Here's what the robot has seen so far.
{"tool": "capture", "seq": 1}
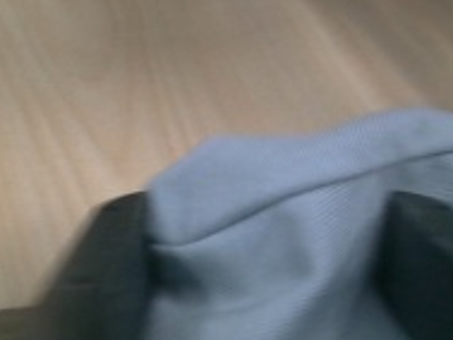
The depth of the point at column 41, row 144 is 130 mm.
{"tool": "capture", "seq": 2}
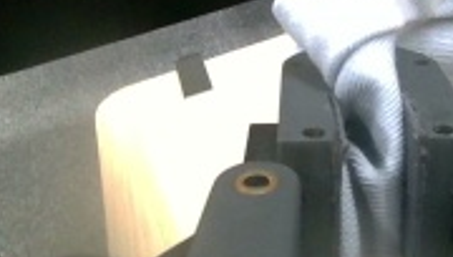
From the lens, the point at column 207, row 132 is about 357 mm away.
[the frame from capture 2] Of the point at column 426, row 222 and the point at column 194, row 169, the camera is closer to the point at column 426, row 222.
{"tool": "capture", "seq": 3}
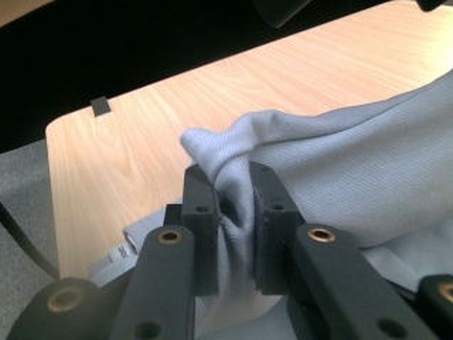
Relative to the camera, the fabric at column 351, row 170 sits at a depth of 114 mm.
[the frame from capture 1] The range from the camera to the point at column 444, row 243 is 75 mm.
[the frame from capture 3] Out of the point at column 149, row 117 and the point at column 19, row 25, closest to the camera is the point at column 149, row 117.
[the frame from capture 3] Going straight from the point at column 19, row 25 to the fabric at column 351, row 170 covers 1327 mm.
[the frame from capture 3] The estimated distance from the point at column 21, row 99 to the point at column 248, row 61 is 1153 mm.
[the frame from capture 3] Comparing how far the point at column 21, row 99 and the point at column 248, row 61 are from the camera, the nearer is the point at column 248, row 61.
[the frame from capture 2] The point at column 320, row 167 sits 77 mm from the camera.
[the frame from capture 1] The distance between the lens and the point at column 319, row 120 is 137 mm.
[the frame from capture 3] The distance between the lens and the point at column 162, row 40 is 1267 mm.
